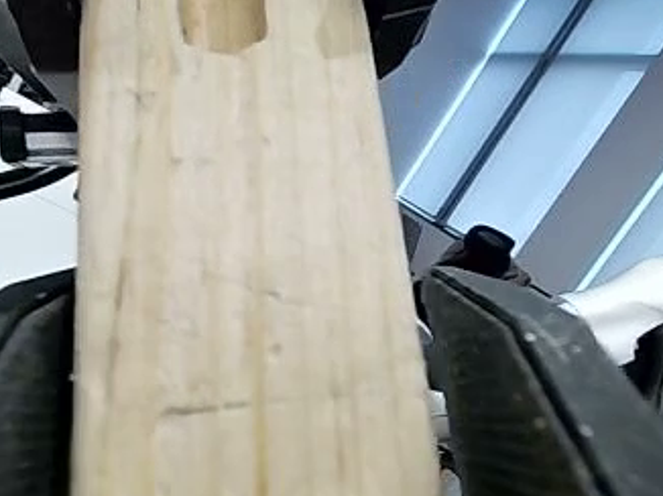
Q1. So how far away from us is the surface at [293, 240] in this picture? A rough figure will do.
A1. Around 79 millimeters.

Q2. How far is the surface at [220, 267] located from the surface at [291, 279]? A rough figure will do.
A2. Around 9 millimeters.

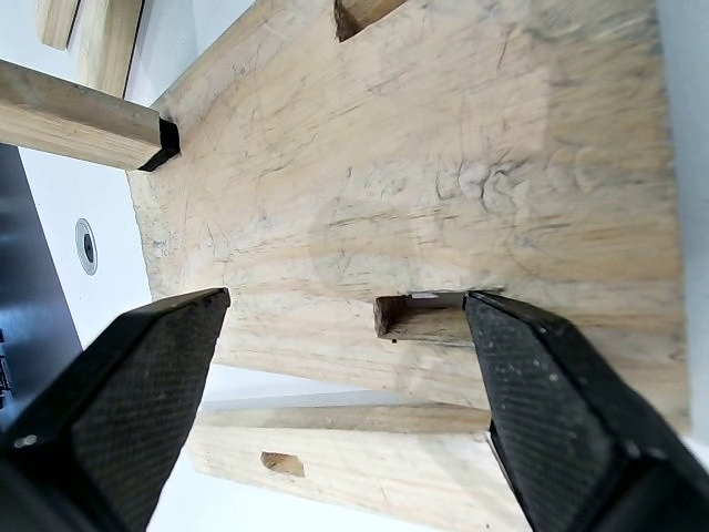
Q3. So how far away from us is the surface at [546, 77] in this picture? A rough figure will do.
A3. Around 79 millimeters.

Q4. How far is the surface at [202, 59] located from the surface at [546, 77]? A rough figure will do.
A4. Around 144 millimeters.

